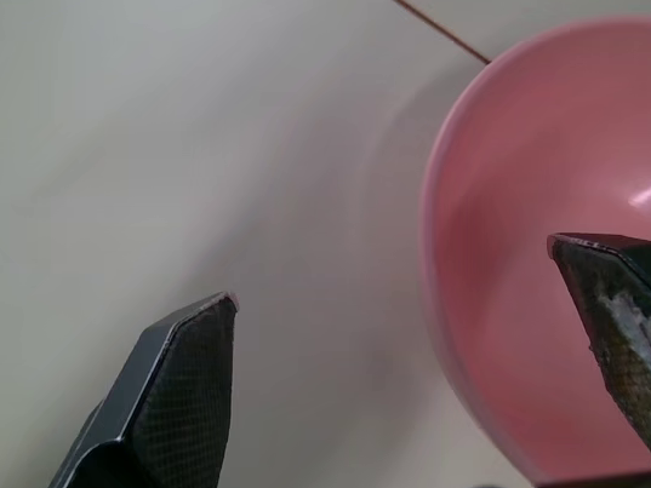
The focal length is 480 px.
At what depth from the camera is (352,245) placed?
15.5 cm

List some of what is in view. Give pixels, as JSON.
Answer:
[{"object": "pink bowl", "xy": [550, 270]}]

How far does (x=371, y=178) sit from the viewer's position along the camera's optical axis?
163mm

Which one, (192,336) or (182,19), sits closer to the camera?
(192,336)

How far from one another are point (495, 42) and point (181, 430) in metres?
0.18

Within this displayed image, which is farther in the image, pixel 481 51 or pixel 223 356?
pixel 481 51

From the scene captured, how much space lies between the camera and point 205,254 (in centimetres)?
14.6

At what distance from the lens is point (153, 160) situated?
15.1 cm

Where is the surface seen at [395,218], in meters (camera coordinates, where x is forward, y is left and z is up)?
(0.160, -0.023, 0.008)

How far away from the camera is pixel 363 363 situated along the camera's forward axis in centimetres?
14.4

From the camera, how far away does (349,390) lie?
0.14 m

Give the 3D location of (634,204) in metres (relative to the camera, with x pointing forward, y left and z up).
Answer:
(0.168, -0.111, 0.014)

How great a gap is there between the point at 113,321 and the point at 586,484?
0.12 meters

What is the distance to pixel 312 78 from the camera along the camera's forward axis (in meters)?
0.17

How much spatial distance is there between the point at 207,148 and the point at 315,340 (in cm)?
7.1

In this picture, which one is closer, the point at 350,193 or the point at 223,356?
the point at 223,356

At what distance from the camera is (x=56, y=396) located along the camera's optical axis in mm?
127

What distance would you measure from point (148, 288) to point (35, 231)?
0.04 metres
